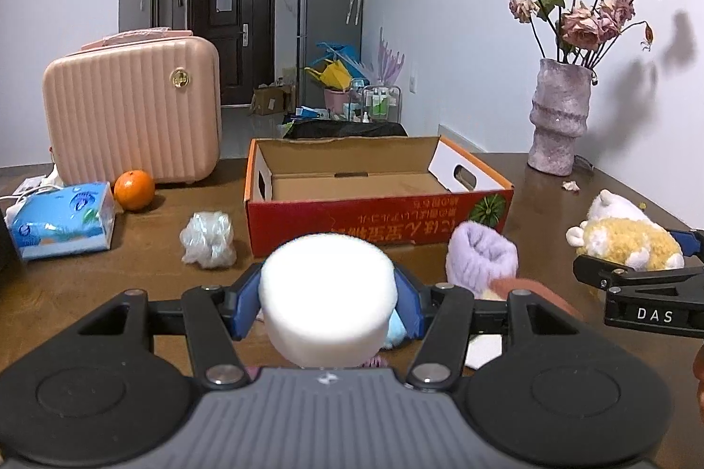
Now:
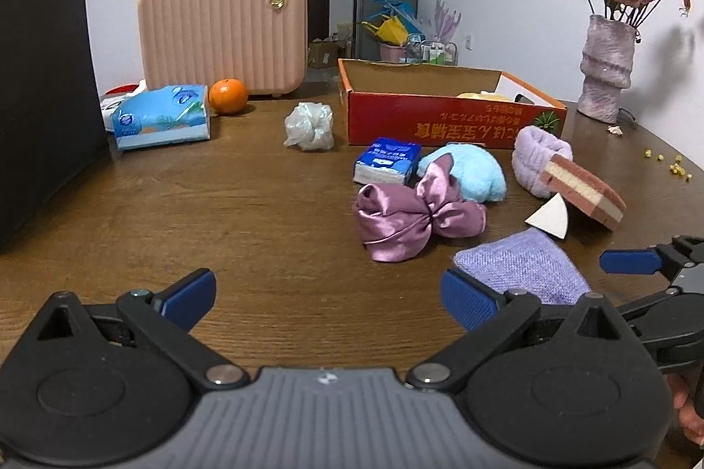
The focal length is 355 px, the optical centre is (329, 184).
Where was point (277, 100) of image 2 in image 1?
[189, 188]
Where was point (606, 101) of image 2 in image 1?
[560, 153]
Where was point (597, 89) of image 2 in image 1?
[549, 141]
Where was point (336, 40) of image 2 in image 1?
[281, 85]
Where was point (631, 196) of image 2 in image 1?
hidden
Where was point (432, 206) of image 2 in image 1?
hidden
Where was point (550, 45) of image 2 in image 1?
[496, 87]
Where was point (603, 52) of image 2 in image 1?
[556, 100]
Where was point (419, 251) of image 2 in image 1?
hidden
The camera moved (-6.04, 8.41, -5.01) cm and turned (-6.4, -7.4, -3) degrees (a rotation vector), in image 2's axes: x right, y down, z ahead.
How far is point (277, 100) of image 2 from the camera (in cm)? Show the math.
In image 1: (189, 188)
Lens distortion: too large to triangulate
Depth by eye ≈ 61.5 cm
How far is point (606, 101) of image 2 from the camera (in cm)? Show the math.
In image 1: (560, 153)
Lens distortion: too large to triangulate
Depth by eye ≈ 60.3 cm
